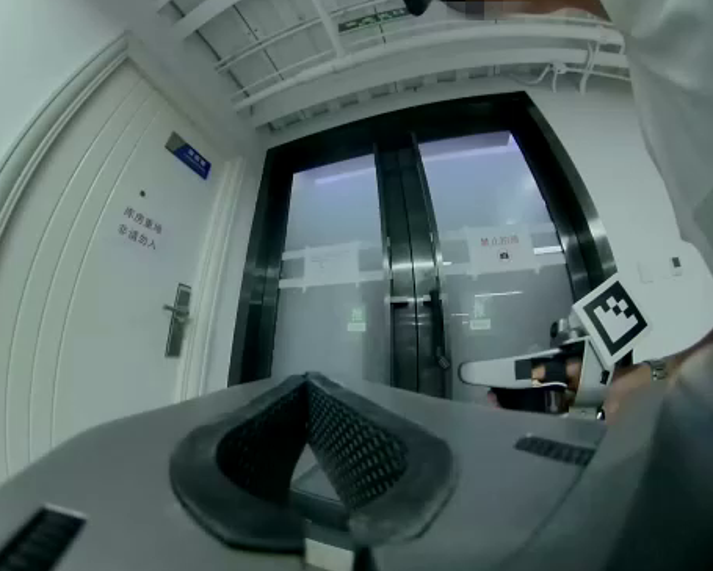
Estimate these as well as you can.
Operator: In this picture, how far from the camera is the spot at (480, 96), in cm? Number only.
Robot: 128.7
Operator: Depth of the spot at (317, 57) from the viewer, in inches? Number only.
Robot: 40.7
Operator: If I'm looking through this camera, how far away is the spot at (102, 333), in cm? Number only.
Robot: 52.7
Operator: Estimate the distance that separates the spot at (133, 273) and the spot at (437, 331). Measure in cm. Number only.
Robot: 127.1
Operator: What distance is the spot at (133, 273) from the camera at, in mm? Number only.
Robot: 656
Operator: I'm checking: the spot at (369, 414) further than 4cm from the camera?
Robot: yes
